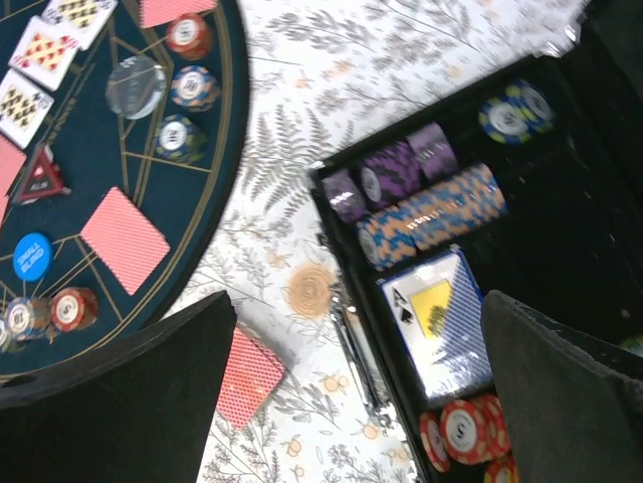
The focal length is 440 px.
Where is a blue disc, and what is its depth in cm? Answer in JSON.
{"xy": [33, 251], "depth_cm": 45.0}
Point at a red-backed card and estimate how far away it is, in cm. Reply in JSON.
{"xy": [122, 236], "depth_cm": 42.5}
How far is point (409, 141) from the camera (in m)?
0.32
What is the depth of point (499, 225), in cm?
31.3
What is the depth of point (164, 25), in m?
0.44
